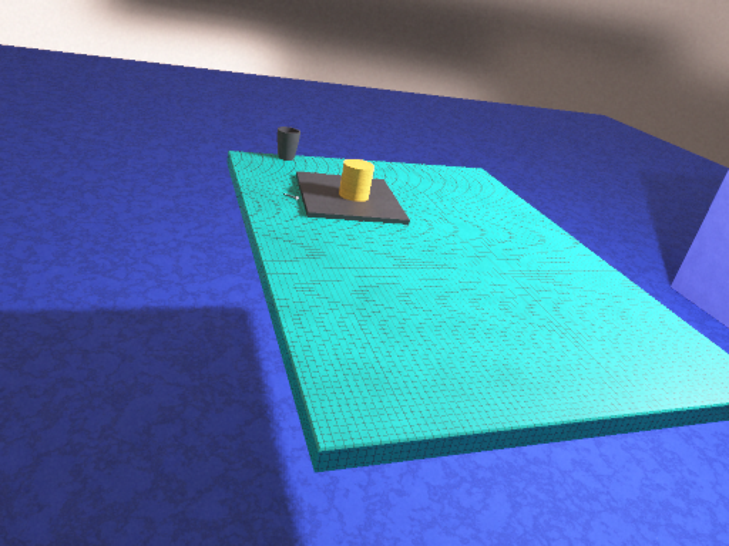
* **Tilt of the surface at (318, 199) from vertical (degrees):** 90
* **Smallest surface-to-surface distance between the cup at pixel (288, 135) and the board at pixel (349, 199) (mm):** 79
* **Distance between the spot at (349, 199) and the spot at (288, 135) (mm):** 223
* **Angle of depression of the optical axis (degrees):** 28
